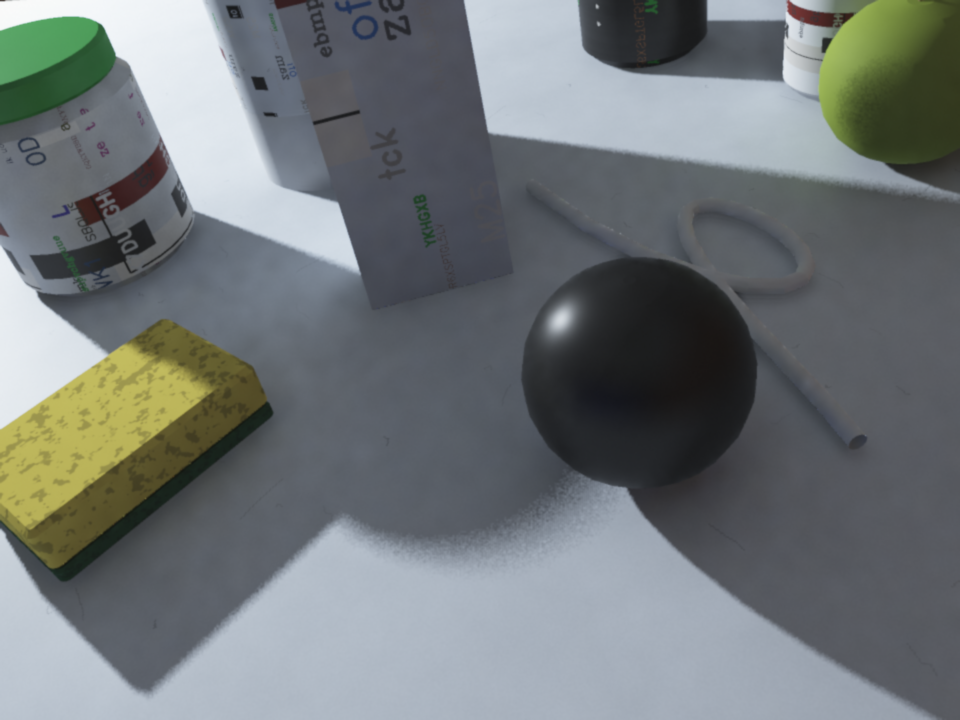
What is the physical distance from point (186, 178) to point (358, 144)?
0.199 metres

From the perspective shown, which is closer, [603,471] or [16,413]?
[603,471]

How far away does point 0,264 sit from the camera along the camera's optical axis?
447 mm

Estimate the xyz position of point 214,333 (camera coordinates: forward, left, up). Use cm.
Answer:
(37.2, 10.9, 1.1)

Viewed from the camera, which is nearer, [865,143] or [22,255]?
[865,143]

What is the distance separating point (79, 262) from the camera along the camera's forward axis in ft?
1.288

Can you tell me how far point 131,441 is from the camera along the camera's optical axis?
292 mm

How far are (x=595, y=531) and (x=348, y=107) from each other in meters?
0.163

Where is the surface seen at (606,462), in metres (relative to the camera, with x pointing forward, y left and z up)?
(0.243, -0.034, -0.027)

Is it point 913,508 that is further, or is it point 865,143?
point 865,143

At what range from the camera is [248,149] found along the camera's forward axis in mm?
496

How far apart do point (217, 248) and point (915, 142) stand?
0.984 ft

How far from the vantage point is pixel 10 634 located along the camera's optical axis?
10.77 inches

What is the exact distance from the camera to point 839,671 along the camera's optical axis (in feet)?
0.726

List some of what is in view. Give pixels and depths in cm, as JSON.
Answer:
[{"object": "ball", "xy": [639, 372], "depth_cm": 23.1}]

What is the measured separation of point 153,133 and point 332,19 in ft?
0.483

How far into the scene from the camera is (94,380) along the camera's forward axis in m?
0.320

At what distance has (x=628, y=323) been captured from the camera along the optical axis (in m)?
0.234
